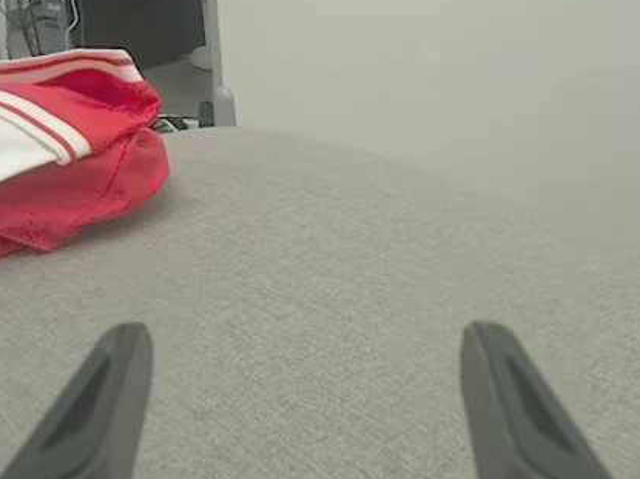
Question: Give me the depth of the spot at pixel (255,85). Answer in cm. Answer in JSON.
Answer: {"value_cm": 108.0}

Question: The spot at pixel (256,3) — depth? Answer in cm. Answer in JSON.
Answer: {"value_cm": 102.8}

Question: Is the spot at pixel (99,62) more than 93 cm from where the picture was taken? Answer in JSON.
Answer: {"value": false}

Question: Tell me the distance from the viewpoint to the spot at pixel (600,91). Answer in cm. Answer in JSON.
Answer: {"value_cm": 69.6}

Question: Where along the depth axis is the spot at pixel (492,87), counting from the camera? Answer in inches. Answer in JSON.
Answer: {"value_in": 30.9}

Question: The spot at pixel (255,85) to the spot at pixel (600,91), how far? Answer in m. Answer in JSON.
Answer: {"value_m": 0.522}

